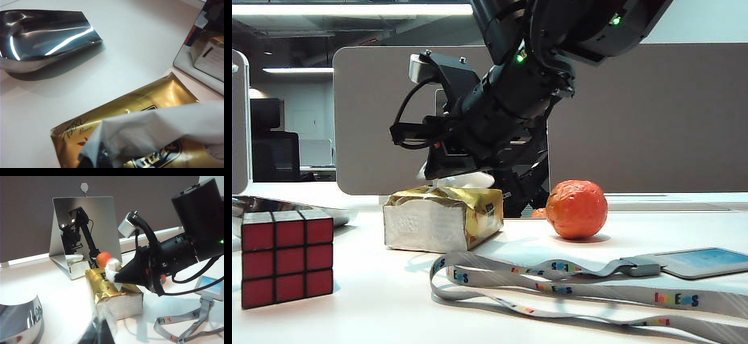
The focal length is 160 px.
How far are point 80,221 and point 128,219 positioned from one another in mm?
261

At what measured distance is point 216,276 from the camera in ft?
1.604

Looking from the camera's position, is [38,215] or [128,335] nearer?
[128,335]

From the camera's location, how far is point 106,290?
31.5cm

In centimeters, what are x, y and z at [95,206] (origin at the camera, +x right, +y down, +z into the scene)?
(-6.1, -16.7, 49.5)

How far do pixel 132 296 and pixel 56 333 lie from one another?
0.517ft

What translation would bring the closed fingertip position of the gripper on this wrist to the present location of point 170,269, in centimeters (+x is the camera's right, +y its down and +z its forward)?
(9.7, -2.4, 15.8)

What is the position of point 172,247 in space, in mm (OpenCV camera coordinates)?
(89, -20, 247)

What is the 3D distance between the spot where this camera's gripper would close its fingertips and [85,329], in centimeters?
23.6

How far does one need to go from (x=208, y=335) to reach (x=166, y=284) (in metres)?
0.176

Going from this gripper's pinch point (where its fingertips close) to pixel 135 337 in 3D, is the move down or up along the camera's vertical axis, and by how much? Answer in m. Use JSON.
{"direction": "down", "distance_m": 0.102}

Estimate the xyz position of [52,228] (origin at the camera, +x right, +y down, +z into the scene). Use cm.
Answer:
(-19.1, -9.8, 49.3)

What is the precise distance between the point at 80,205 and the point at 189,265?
348 mm

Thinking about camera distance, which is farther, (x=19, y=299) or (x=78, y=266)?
(x=78, y=266)

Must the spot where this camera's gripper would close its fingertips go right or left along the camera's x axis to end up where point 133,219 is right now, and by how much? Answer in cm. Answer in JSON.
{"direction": "right", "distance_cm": 3.8}

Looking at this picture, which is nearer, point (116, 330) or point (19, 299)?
point (116, 330)

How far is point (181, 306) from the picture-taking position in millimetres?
365

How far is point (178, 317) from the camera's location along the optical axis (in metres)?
0.329

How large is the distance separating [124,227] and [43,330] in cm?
24.5

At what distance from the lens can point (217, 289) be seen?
1.381ft

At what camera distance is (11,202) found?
19.37 inches

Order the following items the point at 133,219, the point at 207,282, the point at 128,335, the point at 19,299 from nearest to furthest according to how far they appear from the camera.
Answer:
the point at 133,219
the point at 128,335
the point at 19,299
the point at 207,282

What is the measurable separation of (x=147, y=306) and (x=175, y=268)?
0.486 ft

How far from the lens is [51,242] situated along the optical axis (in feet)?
1.804

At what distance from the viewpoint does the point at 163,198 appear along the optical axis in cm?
87.1

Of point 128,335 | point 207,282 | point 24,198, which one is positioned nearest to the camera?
point 128,335

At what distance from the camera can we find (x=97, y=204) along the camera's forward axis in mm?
498
